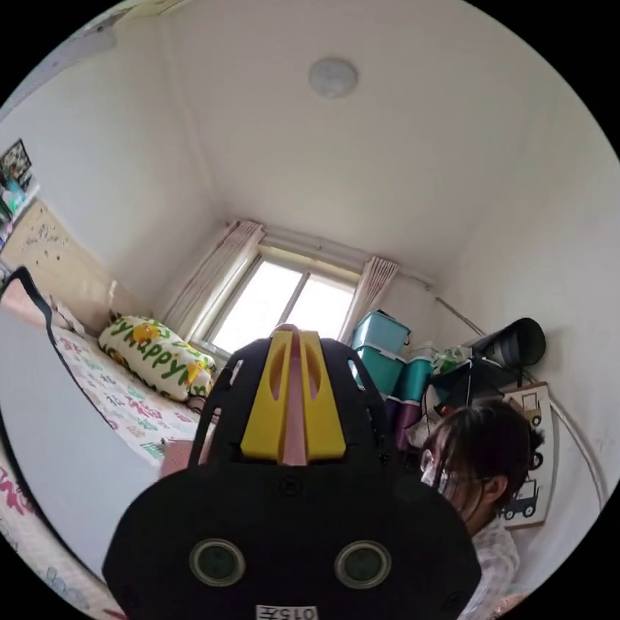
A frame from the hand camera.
Work out how far the spot at x=248, y=331 is from the camera's viewpoint. Answer in a sentence.
Relative to the camera, the spot at x=248, y=331 sits at a depth of 2.30 metres.
Estimate how far from the lens the spot at x=166, y=317 is. Answer in a sentence.
In this image, the depth of the spot at x=166, y=317 is roughly 1.97 metres.
Tell me the depth offset from the spot at x=131, y=237 to the spot at x=181, y=250. Answer in a sentence.
The depth of the spot at x=181, y=250 minus the depth of the spot at x=131, y=237 comes out to 0.74 metres.
depth check: the spot at x=384, y=242 beyond the spot at x=308, y=161? (yes/no)
Yes
What's the camera's distance to the spot at x=436, y=204? Answer in a sentence.
In this image, the depth of the spot at x=436, y=204 is roughly 1.66 metres.
Distance, the spot at x=308, y=161 to the spot at x=131, y=237? Answer in a sentence.
As the crow flies, the spot at x=308, y=161 to the spot at x=131, y=237 is 1.96 metres.
